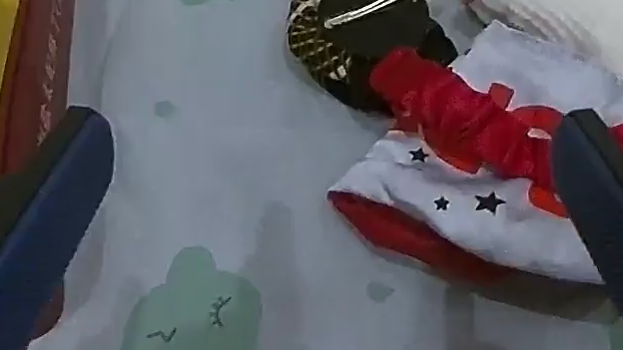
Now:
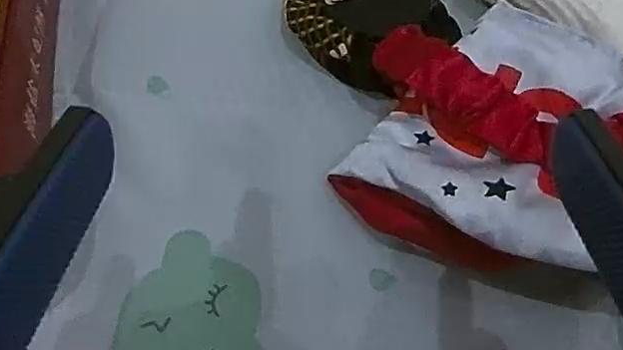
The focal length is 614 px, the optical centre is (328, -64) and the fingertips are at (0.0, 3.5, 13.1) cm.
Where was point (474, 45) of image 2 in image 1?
[467, 65]
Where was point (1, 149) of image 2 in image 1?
[12, 167]
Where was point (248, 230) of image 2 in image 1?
[250, 247]
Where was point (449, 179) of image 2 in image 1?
[442, 194]
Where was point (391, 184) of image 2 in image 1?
[387, 200]
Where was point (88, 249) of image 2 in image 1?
[94, 259]
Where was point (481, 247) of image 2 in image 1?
[475, 260]
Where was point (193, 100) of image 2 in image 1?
[198, 122]
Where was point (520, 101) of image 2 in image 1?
[512, 118]
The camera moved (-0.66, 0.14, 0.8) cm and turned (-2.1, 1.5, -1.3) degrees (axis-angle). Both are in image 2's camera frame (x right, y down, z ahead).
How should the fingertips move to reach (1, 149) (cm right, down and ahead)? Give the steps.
Same point in image 1: (12, 167)
Lens distortion: too large to triangulate
Depth by eye ≈ 14.4 cm
Right of the camera ≈ -9.0 cm
Down from the camera ≈ 5.8 cm
From the fingertips = (right, down, depth) − fingertips = (-9.0, 5.8, 14.4) − (0.0, 3.5, 13.1) = (-9.0, 2.3, 1.3) cm
Is that point where the fingertips would close? no
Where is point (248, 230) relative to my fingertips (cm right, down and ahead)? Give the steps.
Same point in image 1: (250, 247)
Lens distortion: large, but it has little effect on this depth
Without the rotation = (250, 247) rotated by (2.1, -1.5, 1.3) degrees = (228, 218)
Shift in x = 228 − 248 = -20 px
Pixels from centre = 228 − 328 = -100 px
Depth = (focal length × move right − pixels from centre × move ahead) / shift = (614 × (-0.66) − (-100) × 0.8) / (-20) = (-405.24 − (-80)) / (-20) = -325.24 / (-20) = 16.3 cm
Right of the camera ≈ -2.3 cm
Down from the camera ≈ 8.6 cm
From the fingertips = (right, down, depth) − fingertips = (-2.3, 8.6, 16.3) − (0.0, 3.5, 13.1) = (-2.3, 5.1, 3.2) cm
Is that point where the fingertips would close? no
